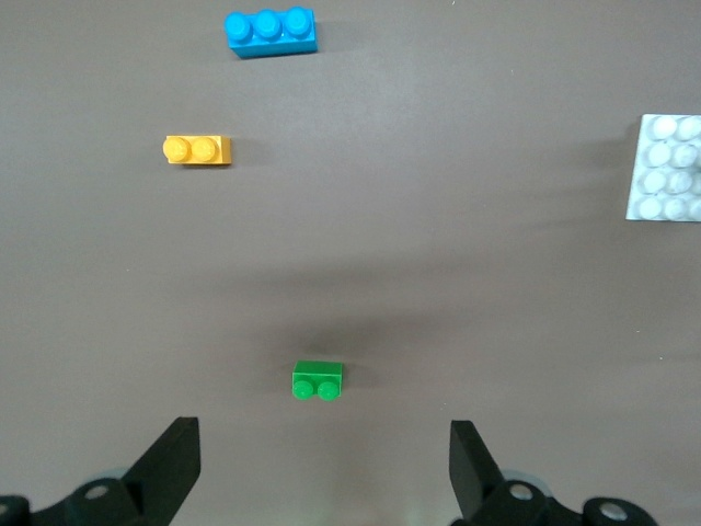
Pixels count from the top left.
Estimate the distance between the camera and the surface at (273, 256).
Options: 953 mm | 544 mm

544 mm

How far is the surface at (418, 446) from me, looking through this camera?
Options: 606 mm | 310 mm | 159 mm

606 mm

Work out how far the surface at (230, 252) is from the camera's viewpoint.
Options: 114 mm | 249 mm | 52 mm | 543 mm

543 mm

I'd like to know the distance between the surface at (495, 47) and the surface at (273, 256).
Options: 607 mm | 132 mm | 365 mm | 219 mm

365 mm

In three-dimensional space, how far apart are the surface at (230, 252) and the surface at (418, 446)?
Options: 638 mm | 378 mm

378 mm

Determine the distance from the surface at (402, 194) to the surface at (341, 102).
Options: 132 mm | 256 mm

132 mm

What's the distance to the surface at (495, 47) from the camera position?
Options: 973 mm | 489 mm

489 mm

